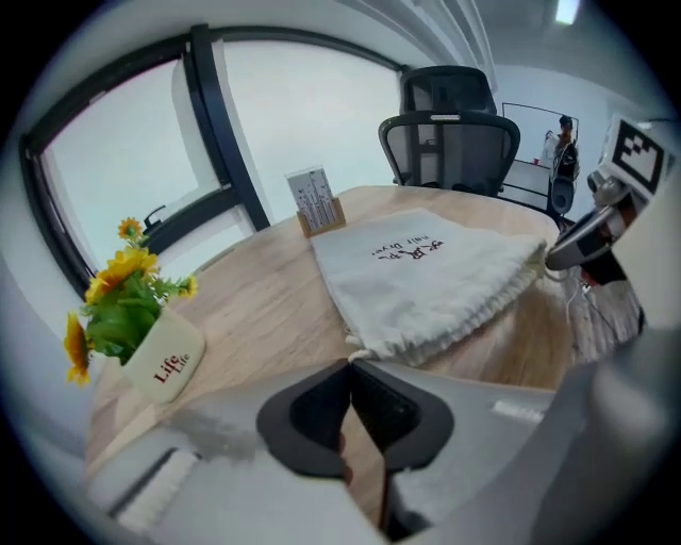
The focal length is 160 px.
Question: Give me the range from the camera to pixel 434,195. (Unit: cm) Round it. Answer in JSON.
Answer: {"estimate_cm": 44}

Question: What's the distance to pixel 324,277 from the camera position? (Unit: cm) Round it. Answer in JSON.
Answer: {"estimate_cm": 22}

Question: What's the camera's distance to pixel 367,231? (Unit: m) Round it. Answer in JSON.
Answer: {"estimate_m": 0.29}

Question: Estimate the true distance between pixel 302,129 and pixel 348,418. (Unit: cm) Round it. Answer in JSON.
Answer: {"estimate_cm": 114}

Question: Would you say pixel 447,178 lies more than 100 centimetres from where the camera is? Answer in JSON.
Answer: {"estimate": false}

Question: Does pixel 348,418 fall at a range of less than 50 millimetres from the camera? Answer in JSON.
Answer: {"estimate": false}

